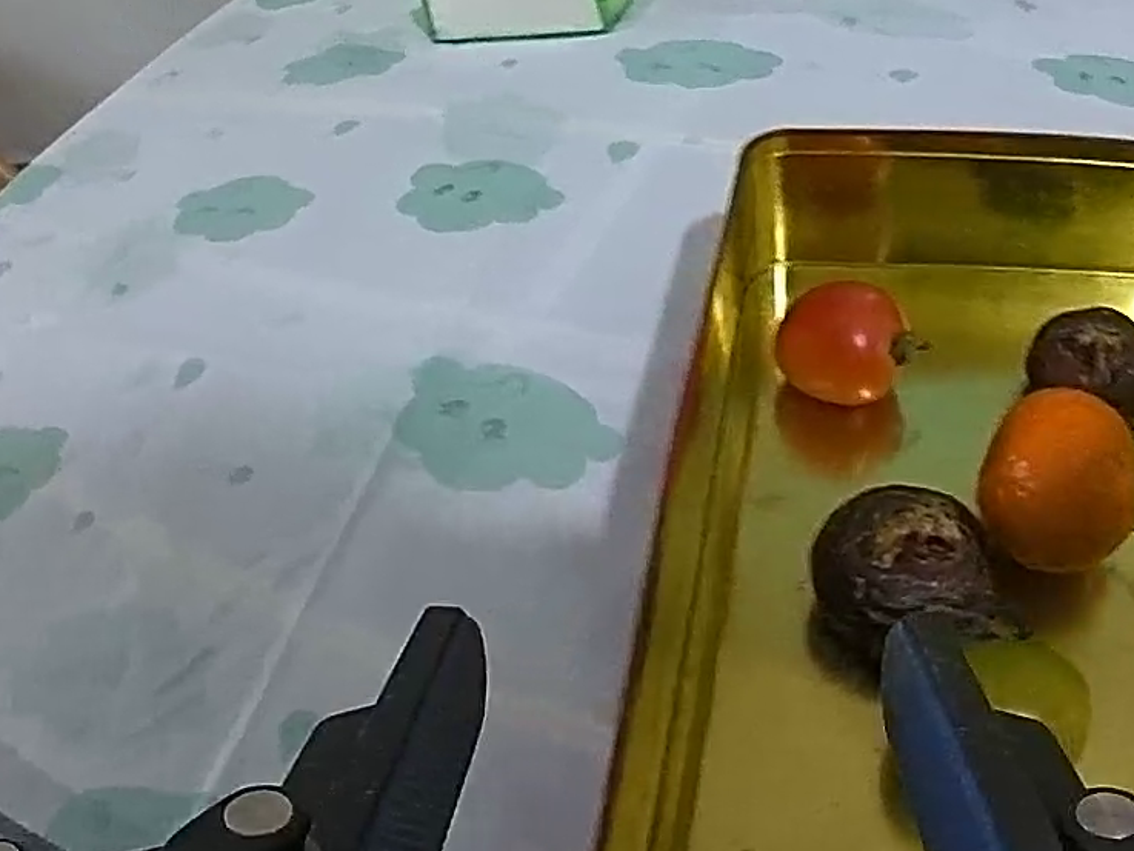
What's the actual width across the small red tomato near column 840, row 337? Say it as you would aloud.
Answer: Three centimetres.
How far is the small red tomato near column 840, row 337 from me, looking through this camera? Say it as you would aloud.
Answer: Twenty-three centimetres.
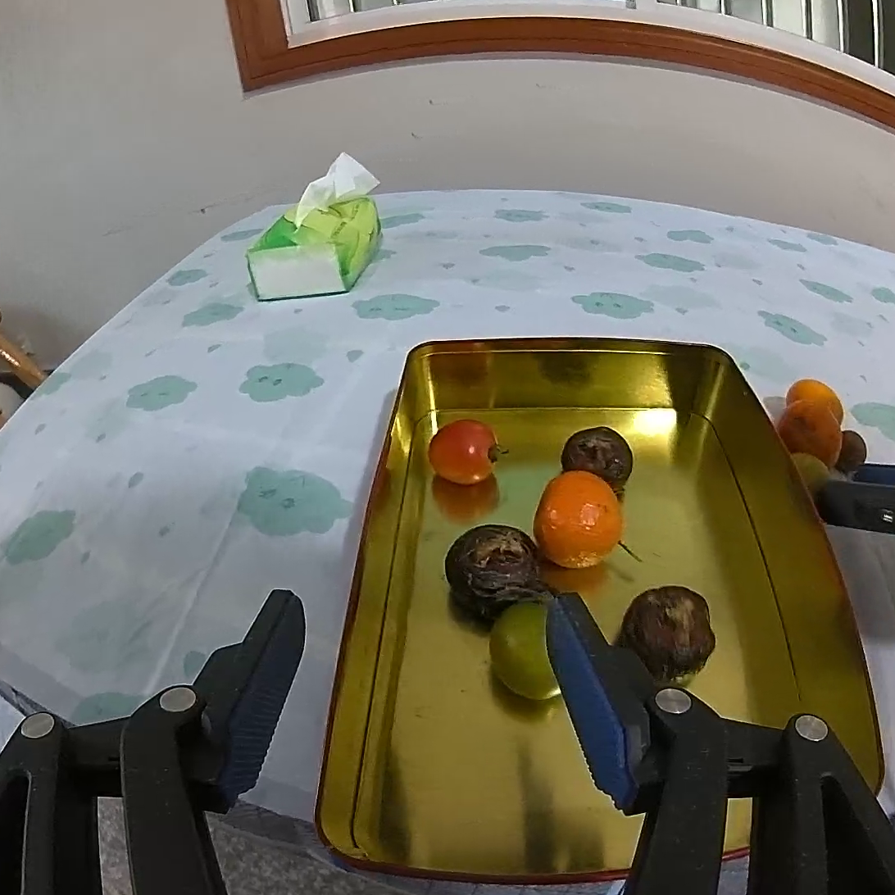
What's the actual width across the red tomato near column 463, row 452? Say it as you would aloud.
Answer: Three centimetres.
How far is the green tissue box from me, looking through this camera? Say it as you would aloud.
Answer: Forty centimetres.
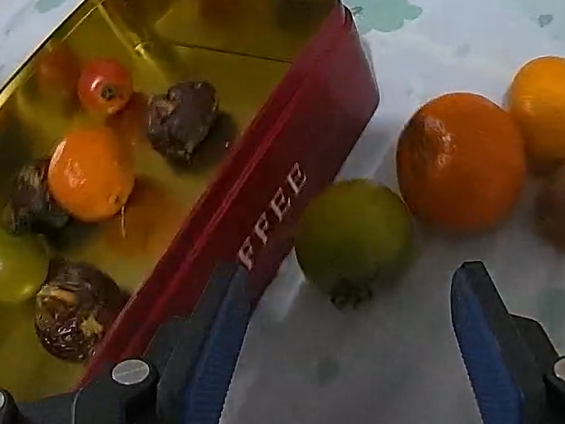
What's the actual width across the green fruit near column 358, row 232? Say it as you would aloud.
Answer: Four centimetres.
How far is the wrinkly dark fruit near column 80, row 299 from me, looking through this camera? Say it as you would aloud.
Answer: Sixteen centimetres.
